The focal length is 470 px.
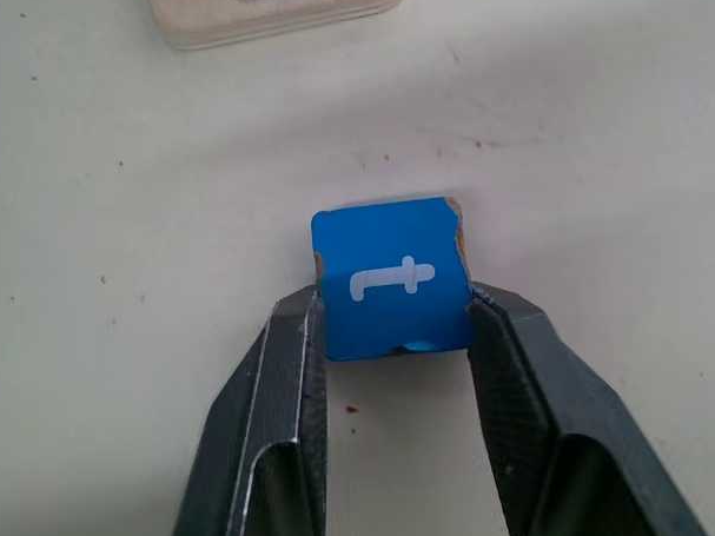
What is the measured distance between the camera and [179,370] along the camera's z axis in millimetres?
108

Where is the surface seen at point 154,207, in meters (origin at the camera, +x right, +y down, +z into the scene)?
(-0.050, -0.015, 0.114)

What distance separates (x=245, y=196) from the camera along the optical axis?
0.376 feet

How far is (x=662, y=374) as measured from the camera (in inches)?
4.06

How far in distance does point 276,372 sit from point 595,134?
0.325 ft

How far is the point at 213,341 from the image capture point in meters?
0.11

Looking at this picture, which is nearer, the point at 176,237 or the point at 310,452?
the point at 310,452

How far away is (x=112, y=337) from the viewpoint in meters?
0.11

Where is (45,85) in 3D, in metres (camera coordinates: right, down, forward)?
(-0.082, -0.048, 0.120)

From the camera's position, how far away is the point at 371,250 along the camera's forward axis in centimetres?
9.6

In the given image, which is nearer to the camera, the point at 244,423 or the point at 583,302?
the point at 244,423

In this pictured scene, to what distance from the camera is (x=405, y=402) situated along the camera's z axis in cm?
9.9

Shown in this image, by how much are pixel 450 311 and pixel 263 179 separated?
5.7 cm

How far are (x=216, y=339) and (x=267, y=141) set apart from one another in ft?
0.17

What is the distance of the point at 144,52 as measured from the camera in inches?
4.72

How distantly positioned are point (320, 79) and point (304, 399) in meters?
0.09

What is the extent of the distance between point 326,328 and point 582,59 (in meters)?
0.10

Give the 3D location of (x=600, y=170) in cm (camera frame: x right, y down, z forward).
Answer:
(6.0, -2.4, 11.4)

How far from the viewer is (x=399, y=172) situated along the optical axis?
11.6cm

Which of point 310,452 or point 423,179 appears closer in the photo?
point 310,452
